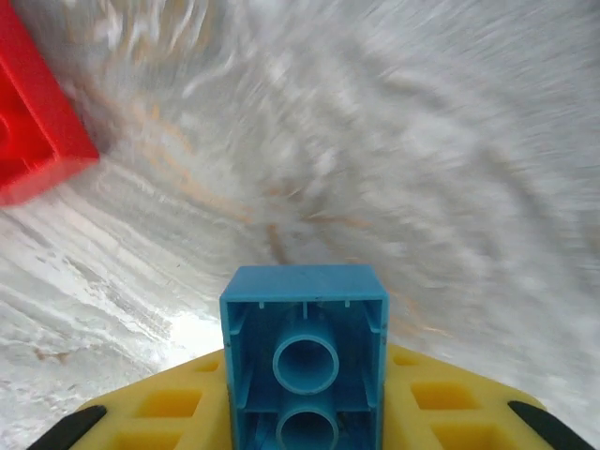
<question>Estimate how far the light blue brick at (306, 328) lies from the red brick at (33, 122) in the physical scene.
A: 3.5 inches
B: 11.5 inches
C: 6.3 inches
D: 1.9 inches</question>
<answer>A</answer>
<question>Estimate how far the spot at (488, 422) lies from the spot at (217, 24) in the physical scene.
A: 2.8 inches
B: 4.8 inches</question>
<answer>B</answer>
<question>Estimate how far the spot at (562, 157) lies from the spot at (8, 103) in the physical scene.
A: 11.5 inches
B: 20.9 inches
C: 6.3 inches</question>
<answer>C</answer>
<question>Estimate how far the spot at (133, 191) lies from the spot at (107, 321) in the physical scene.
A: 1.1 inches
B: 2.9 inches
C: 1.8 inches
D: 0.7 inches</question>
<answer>C</answer>
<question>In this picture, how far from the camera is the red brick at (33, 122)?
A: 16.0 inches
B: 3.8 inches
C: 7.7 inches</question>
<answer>B</answer>
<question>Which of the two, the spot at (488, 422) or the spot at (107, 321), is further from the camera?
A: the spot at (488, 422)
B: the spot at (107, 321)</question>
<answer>B</answer>
